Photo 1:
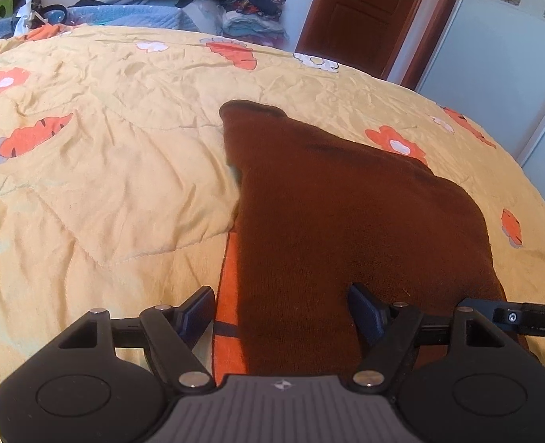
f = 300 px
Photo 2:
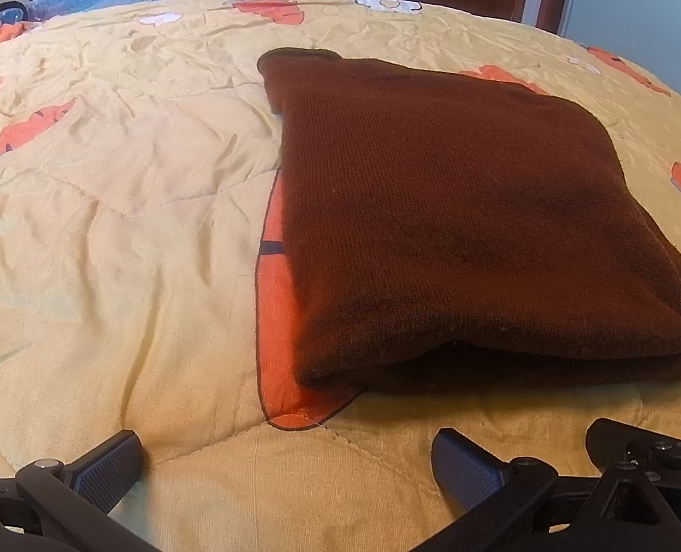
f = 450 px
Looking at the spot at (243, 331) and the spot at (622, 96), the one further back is the spot at (622, 96).
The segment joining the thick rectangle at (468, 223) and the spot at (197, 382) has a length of 0.118 m.
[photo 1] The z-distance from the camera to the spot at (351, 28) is 2.006 m.
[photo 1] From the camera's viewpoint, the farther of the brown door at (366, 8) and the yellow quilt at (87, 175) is the brown door.
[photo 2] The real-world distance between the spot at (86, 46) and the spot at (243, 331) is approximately 0.454 m.
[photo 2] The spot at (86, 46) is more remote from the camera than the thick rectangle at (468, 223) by 0.241 m.
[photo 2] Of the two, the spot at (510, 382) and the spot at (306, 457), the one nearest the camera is the spot at (306, 457).
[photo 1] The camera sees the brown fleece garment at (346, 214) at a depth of 0.177 m.
